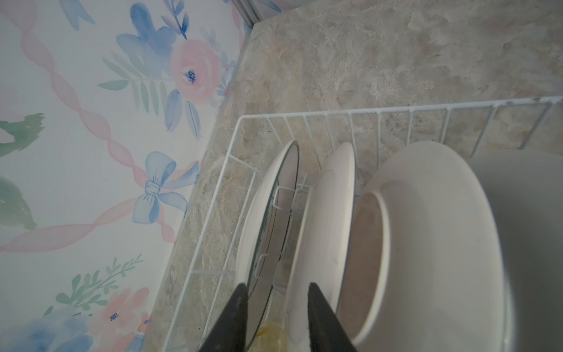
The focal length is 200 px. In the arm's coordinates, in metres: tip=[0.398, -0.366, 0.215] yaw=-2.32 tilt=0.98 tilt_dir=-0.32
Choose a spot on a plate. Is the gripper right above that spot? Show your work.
Plate: pixel (319, 258)
Where the gripper would land: (356, 277)
Error right in the image ≈ 0.014 m, ignoring height (the point only appears left of the landing spot because of the viewpoint)
Error up in the image ≈ 0.016 m
Image right, in the arm's axes = (cos(yaw), sin(yaw)) = (cos(-2.32), sin(-2.32)) = (-0.681, -0.732)
Image up, in the arm's axes = (-sin(yaw), cos(yaw)) = (0.732, -0.681)
Move = error right × image right + error up × image up = 0.014 × (-0.681, -0.732) + 0.016 × (0.732, -0.681) = (0.002, -0.021) m
Goal = tip + move = (0.398, -0.366) + (0.002, -0.021) = (0.400, -0.387) m
Length of the move = √(0.002² + (-0.021)²) = 0.021 m
Lined up (within 0.02 m)? 0.021 ≥ 0.02, so no
